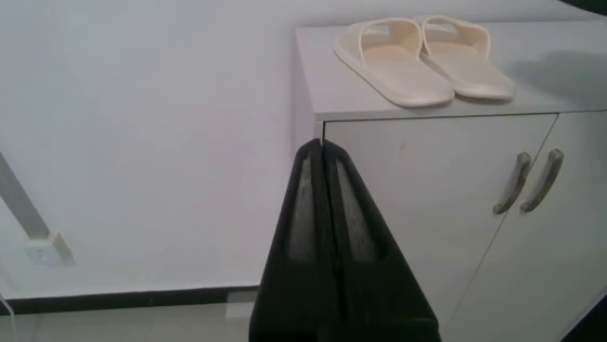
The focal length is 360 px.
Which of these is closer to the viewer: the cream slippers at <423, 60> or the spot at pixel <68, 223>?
the cream slippers at <423, 60>

